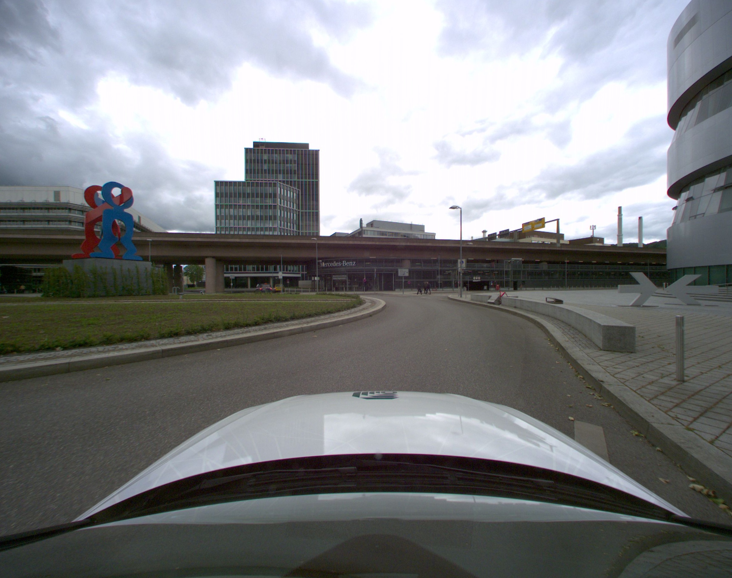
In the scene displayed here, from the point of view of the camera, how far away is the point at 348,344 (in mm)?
6791

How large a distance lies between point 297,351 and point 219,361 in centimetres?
154

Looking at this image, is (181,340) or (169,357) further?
(181,340)

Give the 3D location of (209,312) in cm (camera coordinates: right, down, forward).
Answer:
(-613, 92, 1036)

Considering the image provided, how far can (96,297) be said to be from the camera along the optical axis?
52.1 ft

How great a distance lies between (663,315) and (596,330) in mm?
7739

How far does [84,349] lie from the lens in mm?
5774

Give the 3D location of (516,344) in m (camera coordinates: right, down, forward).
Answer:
(3.66, 1.41, 6.90)

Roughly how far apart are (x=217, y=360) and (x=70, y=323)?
5779 mm

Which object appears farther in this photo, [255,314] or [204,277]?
[204,277]

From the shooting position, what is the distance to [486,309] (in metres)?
15.7

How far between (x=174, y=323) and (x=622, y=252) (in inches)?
4220

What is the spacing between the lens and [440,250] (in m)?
67.9

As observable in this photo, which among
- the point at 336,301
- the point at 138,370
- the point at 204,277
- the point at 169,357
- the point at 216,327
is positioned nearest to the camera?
the point at 138,370

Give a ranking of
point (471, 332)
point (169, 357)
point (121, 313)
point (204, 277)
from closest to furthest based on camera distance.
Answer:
point (169, 357) → point (471, 332) → point (121, 313) → point (204, 277)

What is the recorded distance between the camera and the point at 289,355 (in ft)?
19.1

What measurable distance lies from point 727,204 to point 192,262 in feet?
345

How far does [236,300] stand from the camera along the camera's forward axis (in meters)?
16.2

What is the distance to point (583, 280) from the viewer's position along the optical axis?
71165mm

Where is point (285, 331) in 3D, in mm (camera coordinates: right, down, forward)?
(-2396, 1217, 7686)

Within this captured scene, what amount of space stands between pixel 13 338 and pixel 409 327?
9.92m

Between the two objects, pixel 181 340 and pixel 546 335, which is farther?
pixel 546 335

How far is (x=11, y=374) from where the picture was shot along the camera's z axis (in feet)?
13.8
